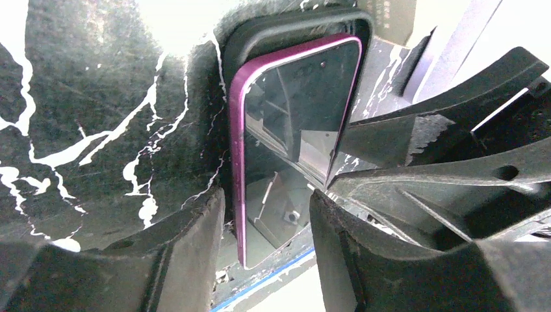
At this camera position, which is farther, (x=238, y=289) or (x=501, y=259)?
(x=238, y=289)

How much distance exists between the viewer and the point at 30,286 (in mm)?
32

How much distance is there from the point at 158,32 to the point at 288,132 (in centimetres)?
7.0

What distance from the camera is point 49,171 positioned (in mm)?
90

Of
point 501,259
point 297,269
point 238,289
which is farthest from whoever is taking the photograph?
point 297,269

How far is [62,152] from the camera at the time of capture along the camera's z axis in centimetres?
8.8

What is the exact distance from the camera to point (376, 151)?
192 millimetres

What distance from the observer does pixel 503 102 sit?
0.158 m

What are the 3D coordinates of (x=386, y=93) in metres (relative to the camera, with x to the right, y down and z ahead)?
(0.091, -0.051, 0.219)

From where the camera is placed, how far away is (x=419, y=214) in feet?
0.525

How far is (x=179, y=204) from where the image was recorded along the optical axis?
0.140 meters

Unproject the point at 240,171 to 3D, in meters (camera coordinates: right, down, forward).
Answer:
(-0.014, 0.006, 0.128)

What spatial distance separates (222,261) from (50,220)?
0.419 ft

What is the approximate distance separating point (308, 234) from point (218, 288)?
11.4cm

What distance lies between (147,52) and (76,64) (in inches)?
0.78

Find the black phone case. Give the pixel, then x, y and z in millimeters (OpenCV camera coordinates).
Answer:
[292,26], at (9, -50, 107)

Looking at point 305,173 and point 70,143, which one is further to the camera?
point 305,173

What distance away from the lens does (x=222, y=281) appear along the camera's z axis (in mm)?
232
